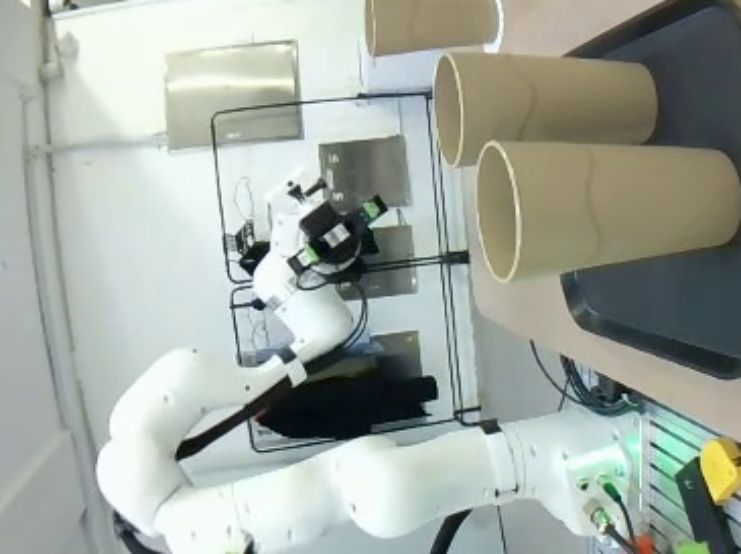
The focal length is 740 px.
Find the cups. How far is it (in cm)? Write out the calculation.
Position in the image: (610, 210)
Opposite edges: (609, 145), (609, 264)
Size in the image = 264 − 145 = 119 px
Physical size ≈ 7.3 cm
Distance = focal length × physical size / size in the image = 740 × 7.3 / 119 = 45.4 cm
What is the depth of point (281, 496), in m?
0.93
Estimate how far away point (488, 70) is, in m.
0.48
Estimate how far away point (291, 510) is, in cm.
92.4
